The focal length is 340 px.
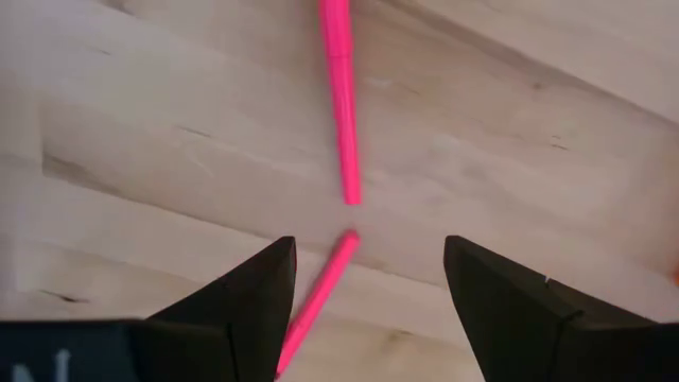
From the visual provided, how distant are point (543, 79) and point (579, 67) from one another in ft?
0.057

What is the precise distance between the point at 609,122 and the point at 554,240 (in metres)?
0.074

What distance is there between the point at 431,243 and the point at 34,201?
23.3cm

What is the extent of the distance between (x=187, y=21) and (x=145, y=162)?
0.078 m

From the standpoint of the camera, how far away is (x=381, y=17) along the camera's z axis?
0.155 meters

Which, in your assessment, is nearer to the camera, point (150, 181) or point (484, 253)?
point (484, 253)

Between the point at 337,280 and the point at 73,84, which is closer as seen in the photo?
the point at 73,84

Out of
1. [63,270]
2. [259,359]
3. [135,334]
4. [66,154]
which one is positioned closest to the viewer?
[135,334]

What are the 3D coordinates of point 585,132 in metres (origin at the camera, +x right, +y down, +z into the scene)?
(0.125, -0.032, 0.175)

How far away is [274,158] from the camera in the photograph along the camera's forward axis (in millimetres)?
185

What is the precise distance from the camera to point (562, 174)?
0.187m

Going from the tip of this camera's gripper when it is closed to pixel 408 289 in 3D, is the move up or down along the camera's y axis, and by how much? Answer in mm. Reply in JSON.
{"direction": "down", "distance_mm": 43}

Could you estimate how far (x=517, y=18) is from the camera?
0.155m

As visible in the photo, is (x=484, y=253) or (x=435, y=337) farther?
(x=435, y=337)

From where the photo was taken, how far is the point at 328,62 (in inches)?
6.26

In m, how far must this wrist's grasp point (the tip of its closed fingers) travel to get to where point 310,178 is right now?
0.090

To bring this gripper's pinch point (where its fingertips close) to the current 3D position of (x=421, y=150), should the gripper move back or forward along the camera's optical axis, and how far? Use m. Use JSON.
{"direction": "forward", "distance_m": 0.074}

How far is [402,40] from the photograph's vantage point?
159 mm

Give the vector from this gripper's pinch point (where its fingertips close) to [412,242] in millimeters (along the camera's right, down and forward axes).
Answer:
(33, 10, 101)

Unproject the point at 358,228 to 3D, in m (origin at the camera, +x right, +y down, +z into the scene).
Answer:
(0.009, 0.020, 0.206)

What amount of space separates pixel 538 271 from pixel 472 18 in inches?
6.32

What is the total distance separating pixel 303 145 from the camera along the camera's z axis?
18.2 centimetres

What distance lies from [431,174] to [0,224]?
0.253 metres

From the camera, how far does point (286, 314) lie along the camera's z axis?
93mm

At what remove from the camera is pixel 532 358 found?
66mm

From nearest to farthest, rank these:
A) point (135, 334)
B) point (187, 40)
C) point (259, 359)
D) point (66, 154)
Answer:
point (135, 334)
point (259, 359)
point (187, 40)
point (66, 154)

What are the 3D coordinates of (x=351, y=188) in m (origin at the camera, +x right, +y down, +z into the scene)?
(0.005, -0.003, 0.184)
